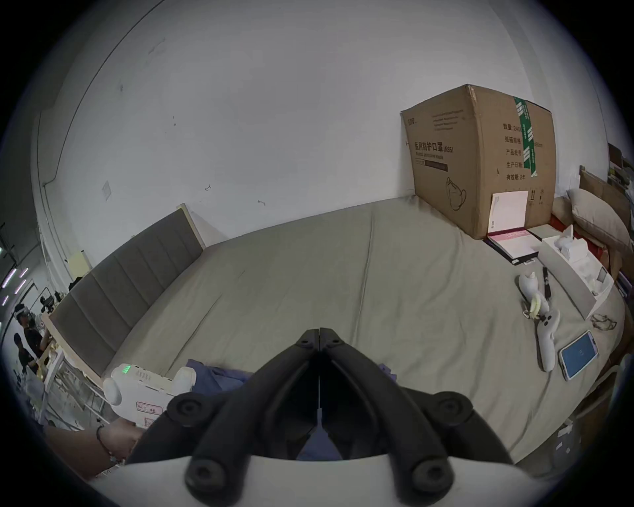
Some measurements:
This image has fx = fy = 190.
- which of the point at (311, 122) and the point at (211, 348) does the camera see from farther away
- the point at (311, 122)
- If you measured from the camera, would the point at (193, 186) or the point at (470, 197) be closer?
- the point at (470, 197)
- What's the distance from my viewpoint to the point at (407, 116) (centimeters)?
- approximately 72.4 centimetres
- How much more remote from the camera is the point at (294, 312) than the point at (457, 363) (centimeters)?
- approximately 23.2 centimetres
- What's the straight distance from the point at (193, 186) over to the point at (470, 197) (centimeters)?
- approximately 150.1 centimetres
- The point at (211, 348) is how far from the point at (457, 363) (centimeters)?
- approximately 55.4 centimetres
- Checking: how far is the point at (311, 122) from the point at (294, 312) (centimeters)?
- approximately 93.9 centimetres
